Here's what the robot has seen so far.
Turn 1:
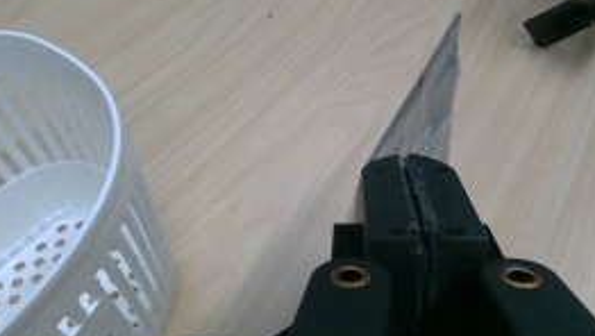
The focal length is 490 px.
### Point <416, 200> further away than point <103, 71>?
no

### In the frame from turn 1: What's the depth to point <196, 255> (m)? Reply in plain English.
0.251 m, roughly.

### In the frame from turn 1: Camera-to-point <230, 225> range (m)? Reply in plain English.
That's 0.261 m.

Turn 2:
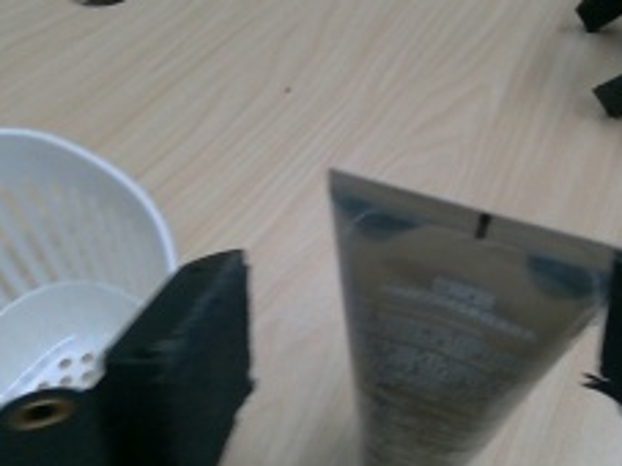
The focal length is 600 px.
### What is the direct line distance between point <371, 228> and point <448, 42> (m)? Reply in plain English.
0.323 m or so.

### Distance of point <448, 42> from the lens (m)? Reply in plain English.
About 0.402 m.

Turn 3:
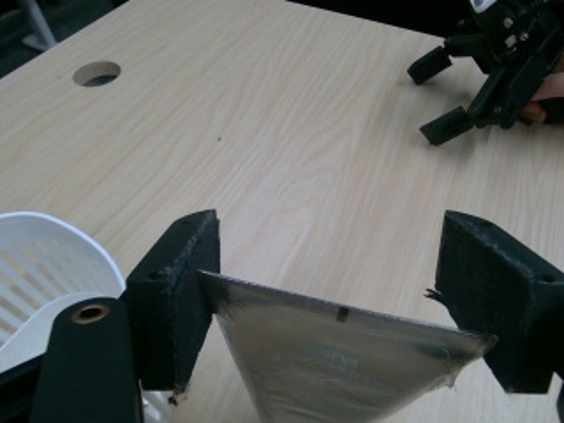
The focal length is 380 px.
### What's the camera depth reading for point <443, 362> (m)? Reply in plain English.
It's 0.068 m away.

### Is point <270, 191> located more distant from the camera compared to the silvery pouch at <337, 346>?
yes

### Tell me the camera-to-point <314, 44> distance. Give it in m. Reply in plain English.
I'd say 0.460 m.

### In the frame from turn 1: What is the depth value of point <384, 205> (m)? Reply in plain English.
Roughly 0.091 m from the viewpoint.

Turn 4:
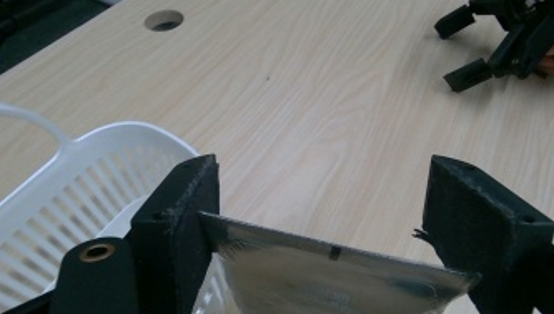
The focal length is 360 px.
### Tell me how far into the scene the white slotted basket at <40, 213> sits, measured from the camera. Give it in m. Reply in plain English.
About 0.205 m.

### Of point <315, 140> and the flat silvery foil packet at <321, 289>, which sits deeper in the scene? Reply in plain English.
Point <315, 140> is more distant.

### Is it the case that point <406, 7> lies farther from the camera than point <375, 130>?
yes

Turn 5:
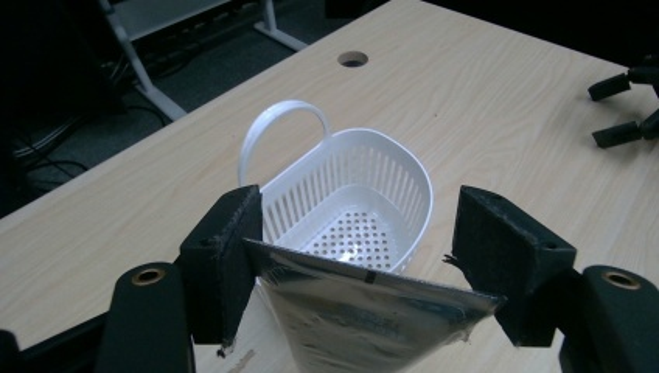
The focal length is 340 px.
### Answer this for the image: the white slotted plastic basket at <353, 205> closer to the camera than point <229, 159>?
yes

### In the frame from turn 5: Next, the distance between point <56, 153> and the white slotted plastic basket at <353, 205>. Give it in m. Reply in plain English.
approx 1.574 m

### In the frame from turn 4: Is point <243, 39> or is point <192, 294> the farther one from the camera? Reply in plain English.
Point <243, 39>, I'd say.

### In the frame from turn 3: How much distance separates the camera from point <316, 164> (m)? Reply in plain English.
Roughly 0.338 m from the viewpoint.

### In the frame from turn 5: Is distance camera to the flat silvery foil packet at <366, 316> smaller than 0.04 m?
no

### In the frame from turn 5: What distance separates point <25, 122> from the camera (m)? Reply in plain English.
Looks like 1.522 m.

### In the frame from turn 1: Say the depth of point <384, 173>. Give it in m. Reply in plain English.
Roughly 0.113 m from the viewpoint.

